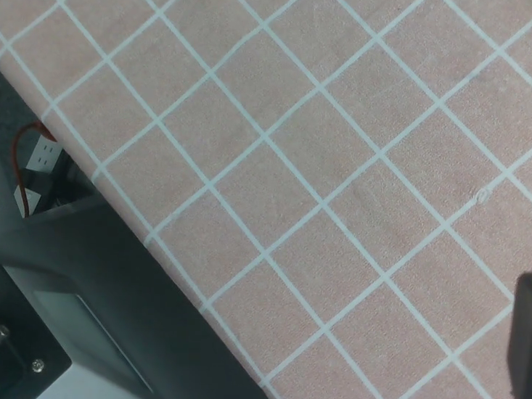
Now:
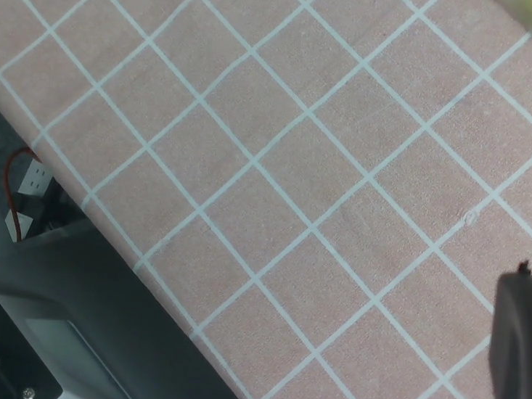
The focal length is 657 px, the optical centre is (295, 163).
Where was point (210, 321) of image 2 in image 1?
[219, 296]
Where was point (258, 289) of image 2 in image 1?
[268, 264]
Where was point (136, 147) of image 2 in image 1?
[146, 121]
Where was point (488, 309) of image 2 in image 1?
[499, 288]
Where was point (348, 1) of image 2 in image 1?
out of view
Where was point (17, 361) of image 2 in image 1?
[27, 333]
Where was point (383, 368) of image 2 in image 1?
[392, 345]
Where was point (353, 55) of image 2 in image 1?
[367, 30]
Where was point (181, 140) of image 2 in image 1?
[192, 114]
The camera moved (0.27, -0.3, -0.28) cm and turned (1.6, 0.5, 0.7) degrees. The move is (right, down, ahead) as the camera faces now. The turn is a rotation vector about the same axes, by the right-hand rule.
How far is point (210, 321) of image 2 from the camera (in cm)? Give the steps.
In image 1: (219, 296)
Lens distortion: small
Corrected for the turn = (219, 296) rotated by (-1.6, -0.5, -0.7) degrees = (214, 316)
Disparity in y = 316 - 321 = -5 px, too small to triangulate
Depth ≈ 34.3 cm
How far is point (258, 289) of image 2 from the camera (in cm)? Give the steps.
In image 1: (268, 264)
Lens distortion: small
Corrected for the turn = (268, 264) rotated by (-1.6, -0.5, -0.7) degrees = (263, 283)
Disparity in y = 283 - 289 = -6 px, too small to triangulate
Depth ≈ 34.2 cm
